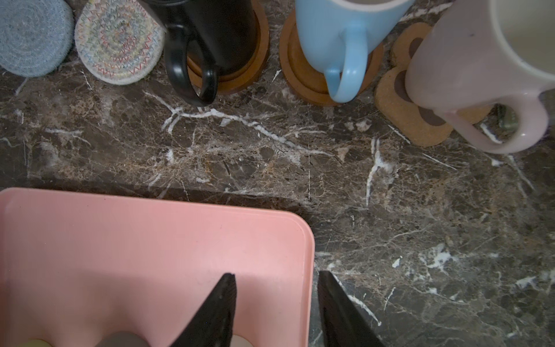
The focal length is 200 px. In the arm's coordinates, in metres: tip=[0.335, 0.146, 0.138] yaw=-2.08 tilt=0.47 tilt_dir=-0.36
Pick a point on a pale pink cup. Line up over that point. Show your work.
Pale pink cup: at (484, 58)
Going straight down, the gripper lands at: (283, 220)
Offset right in the picture ≈ 0.122 m
Offset up in the picture ≈ 0.112 m
Picture right, in the arm's axes = (cos(yaw), sin(yaw)) = (cos(-2.08), sin(-2.08)) = (-0.487, -0.873)
Picture up, in the arm's axes = (-sin(yaw), cos(yaw)) = (0.873, -0.487)
Move = offset right * picture right + offset up * picture up = 0.122 * (-0.487, -0.873) + 0.112 * (0.873, -0.487) = (0.038, -0.161) m
New position = tip + move = (0.335, 0.146) + (0.038, -0.161) = (0.373, -0.015) m
Distance to move = sqrt(0.038^2 + (-0.161)^2) = 0.165 m
Lined up before the move (within 0.02 m)? 0.165 >= 0.02, so no
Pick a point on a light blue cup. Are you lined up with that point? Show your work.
Light blue cup: at (342, 28)
Going straight down, the gripper lands at: (283, 220)
Offset right in the picture ≈ 0.040 m
Offset up in the picture ≈ 0.132 m
Picture right, in the arm's axes = (cos(yaw), sin(yaw)) = (cos(-2.08), sin(-2.08)) = (-0.487, -0.873)
Picture up, in the arm's axes = (-sin(yaw), cos(yaw)) = (0.873, -0.487)
Move = offset right * picture right + offset up * picture up = 0.040 * (-0.487, -0.873) + 0.132 * (0.873, -0.487) = (0.096, -0.099) m
New position = tip + move = (0.335, 0.146) + (0.096, -0.099) = (0.431, 0.047) m
Distance to move = sqrt(0.096^2 + (-0.099)^2) = 0.138 m
Lined up (within 0.02 m)? 0.138 >= 0.02, so no
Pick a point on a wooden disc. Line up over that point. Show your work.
Wooden disc: at (305, 80)
Going straight down, the gripper lands at: (283, 220)
Offset right in the picture ≈ 0.025 m
Offset up in the picture ≈ 0.142 m
Picture right, in the arm's axes = (cos(yaw), sin(yaw)) = (cos(-2.08), sin(-2.08)) = (-0.487, -0.873)
Picture up, in the arm's axes = (-sin(yaw), cos(yaw)) = (0.873, -0.487)
Move = offset right * picture right + offset up * picture up = 0.025 * (-0.487, -0.873) + 0.142 * (0.873, -0.487) = (0.112, -0.091) m
New position = tip + move = (0.335, 0.146) + (0.112, -0.091) = (0.447, 0.055) m
Distance to move = sqrt(0.112^2 + (-0.091)^2) = 0.144 m
Lined up before the move (within 0.02 m)? 0.144 >= 0.02, so no
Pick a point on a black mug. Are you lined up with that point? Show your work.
Black mug: at (211, 28)
Going straight down, the gripper lands at: (283, 220)
Offset right in the picture ≈ -0.050 m
Offset up in the picture ≈ 0.151 m
Picture right, in the arm's axes = (cos(yaw), sin(yaw)) = (cos(-2.08), sin(-2.08)) = (-0.487, -0.873)
Picture up, in the arm's axes = (-sin(yaw), cos(yaw)) = (0.873, -0.487)
Move = offset right * picture right + offset up * picture up = -0.050 * (-0.487, -0.873) + 0.151 * (0.873, -0.487) = (0.156, -0.030) m
New position = tip + move = (0.335, 0.146) + (0.156, -0.030) = (0.491, 0.116) m
Distance to move = sqrt(0.156^2 + (-0.030)^2) = 0.159 m
Lined up (within 0.02 m)? 0.159 >= 0.02, so no
